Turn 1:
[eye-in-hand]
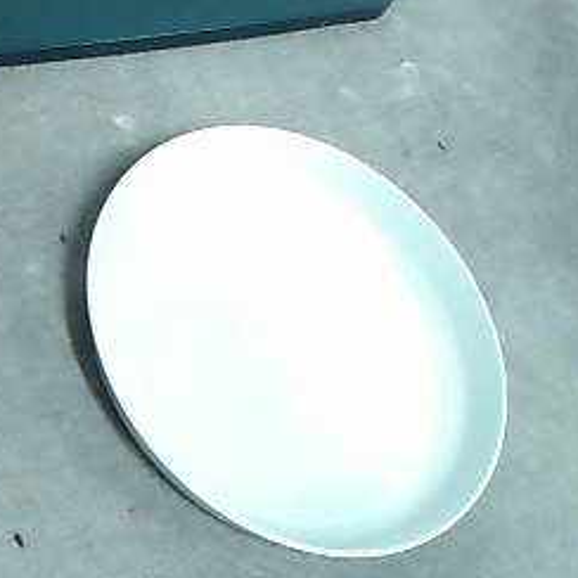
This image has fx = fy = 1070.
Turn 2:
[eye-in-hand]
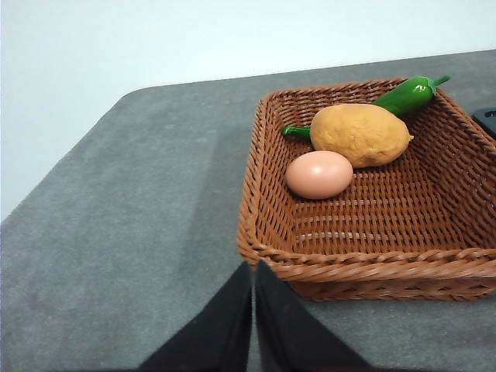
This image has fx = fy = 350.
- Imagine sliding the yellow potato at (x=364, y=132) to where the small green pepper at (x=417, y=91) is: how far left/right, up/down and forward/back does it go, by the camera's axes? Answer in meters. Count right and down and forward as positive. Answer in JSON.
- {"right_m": 0.065, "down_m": -0.047, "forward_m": 0.038}
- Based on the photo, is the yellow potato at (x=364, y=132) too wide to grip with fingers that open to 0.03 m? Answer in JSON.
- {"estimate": true}
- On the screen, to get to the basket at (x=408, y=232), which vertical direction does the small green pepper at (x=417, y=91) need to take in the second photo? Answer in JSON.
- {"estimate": "down"}
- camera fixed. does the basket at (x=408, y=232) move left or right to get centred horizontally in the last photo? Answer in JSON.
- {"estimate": "left"}
